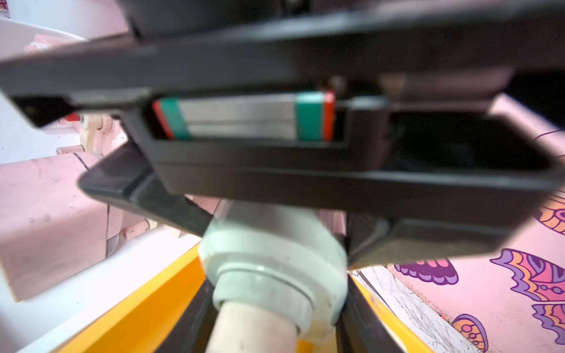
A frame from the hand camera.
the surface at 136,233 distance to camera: 19 cm.
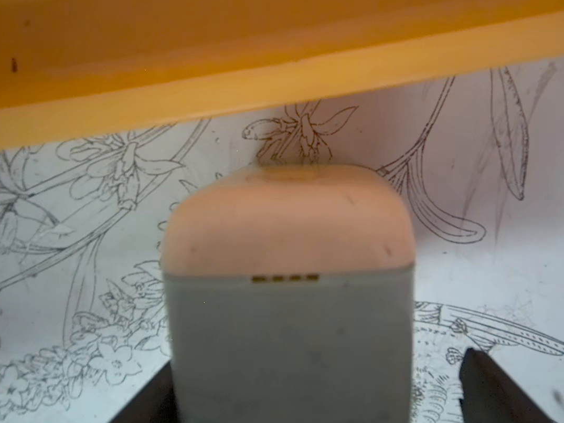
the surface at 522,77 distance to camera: 12 cm.
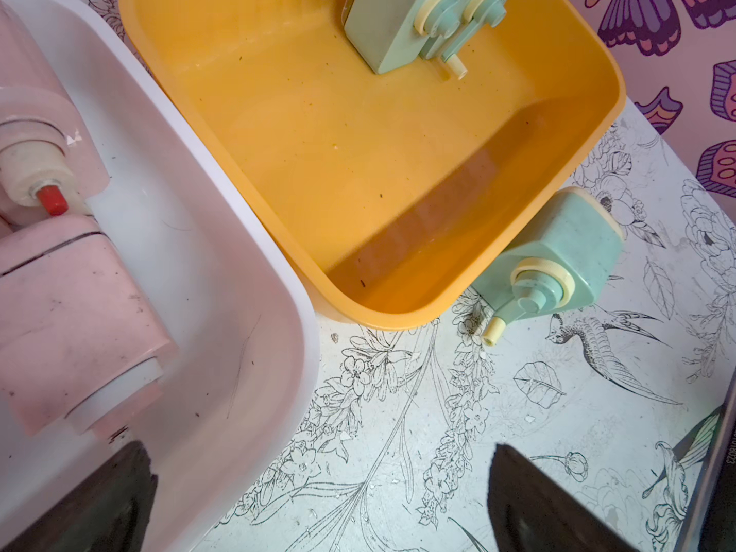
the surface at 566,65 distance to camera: 34 cm.
